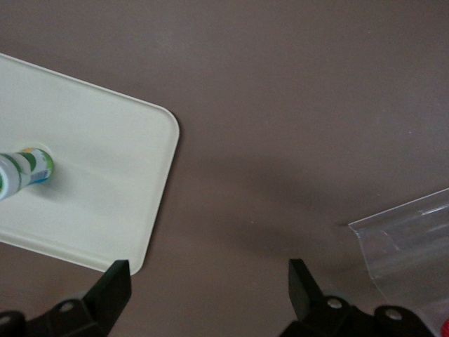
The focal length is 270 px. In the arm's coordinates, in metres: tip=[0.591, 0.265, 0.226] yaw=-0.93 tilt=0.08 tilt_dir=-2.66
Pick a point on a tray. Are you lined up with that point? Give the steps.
Tray: pixel (105, 175)
Where the gripper would land: (223, 172)
Error right in the image ≈ -0.172 m
Error up in the image ≈ -0.001 m
Image right, in the arm's axes = (cos(yaw), sin(yaw)) = (cos(-0.93), sin(-0.93)) = (0.598, -0.802)
Image up, in the arm's axes = (-sin(yaw), cos(yaw)) = (0.802, 0.598)
Move = error right · image right + error up · image up = -0.172 · (0.598, -0.802) + (-0.001) · (0.802, 0.598) = (-0.104, 0.137) m
Target = tip + move = (0.591, 0.265) + (-0.104, 0.137) = (0.487, 0.402) m
Distance to move = √((-0.104)² + 0.137²) = 0.172 m
Lined up (within 0.02 m)? 0.172 ≥ 0.02, so no
